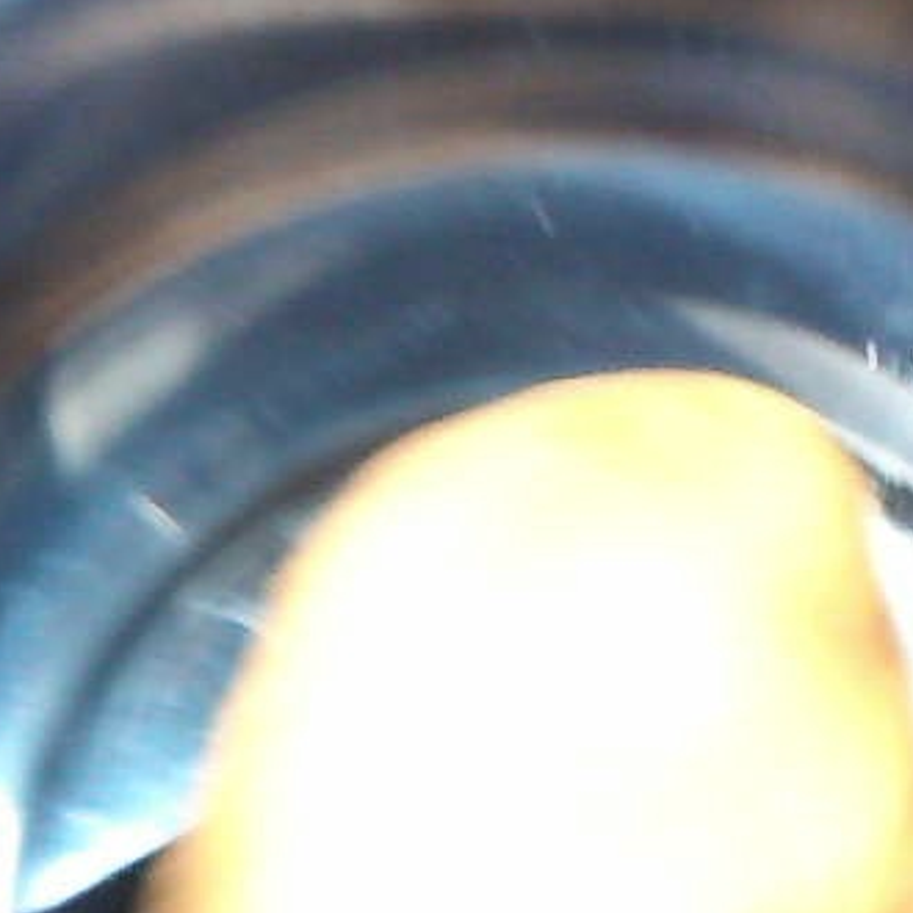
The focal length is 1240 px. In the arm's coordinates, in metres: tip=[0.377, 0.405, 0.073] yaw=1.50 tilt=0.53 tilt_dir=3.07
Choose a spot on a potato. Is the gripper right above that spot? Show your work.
Potato: at (535, 836)
Spot straight below the gripper: (596, 851)
Gap right in the image ≈ -0.005 m
Gap up in the image ≈ 0.003 m
Image right, in the arm's axes = (cos(yaw), sin(yaw)) = (cos(1.50), sin(1.50)) = (0.071, 0.997)
Image up, in the arm's axes = (-sin(yaw), cos(yaw)) = (-0.997, 0.071)
Move = gap right × image right + gap up × image up = -0.005 × (0.071, 0.997) + 0.003 × (-0.997, 0.071) = (-0.003, -0.005) m
Target = tip + move = (0.377, 0.405) + (-0.003, -0.005) = (0.374, 0.400) m
Distance to move = √((-0.003)² + (-0.005)²) = 0.006 m
Lined up (within 0.02 m)? 0.006 < 0.02, so yes
